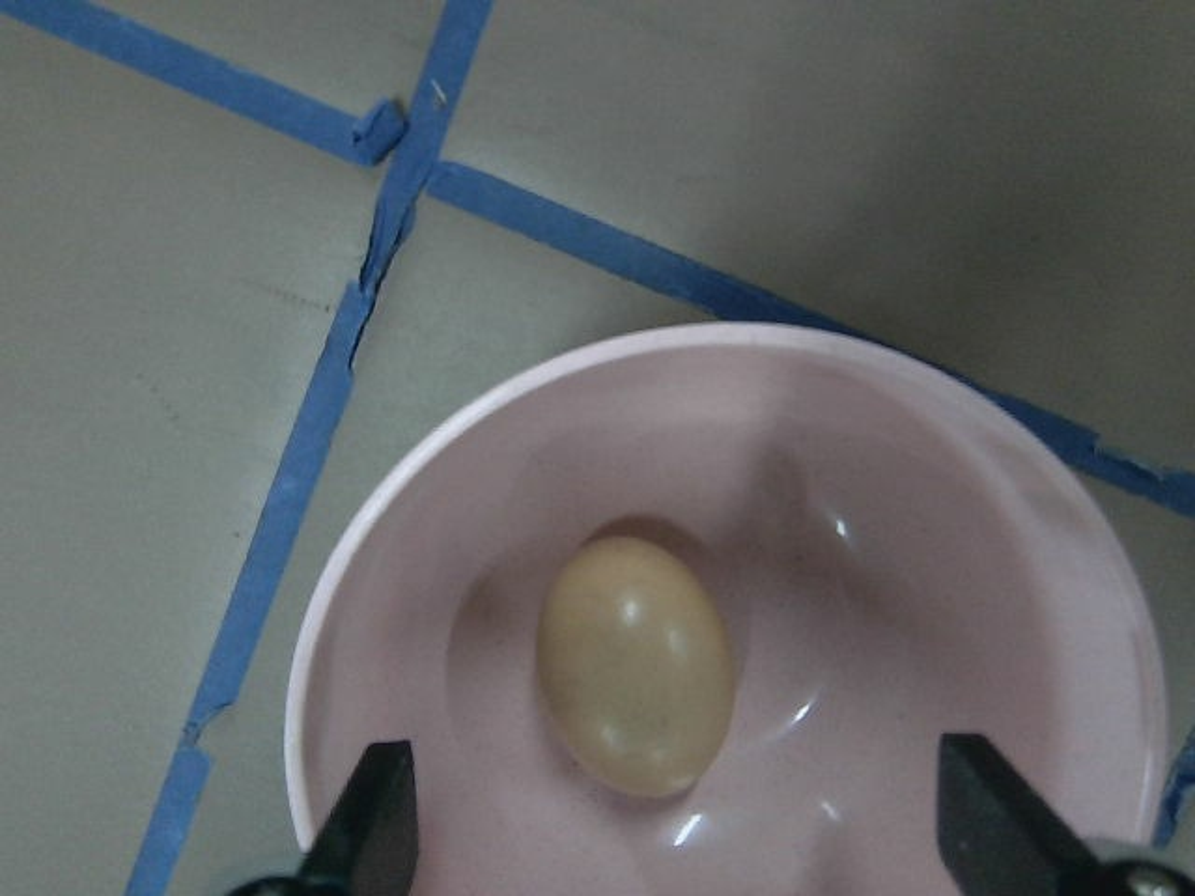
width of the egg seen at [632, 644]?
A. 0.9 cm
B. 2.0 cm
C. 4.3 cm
C. 4.3 cm
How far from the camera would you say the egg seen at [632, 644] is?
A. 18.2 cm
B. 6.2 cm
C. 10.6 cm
A. 18.2 cm
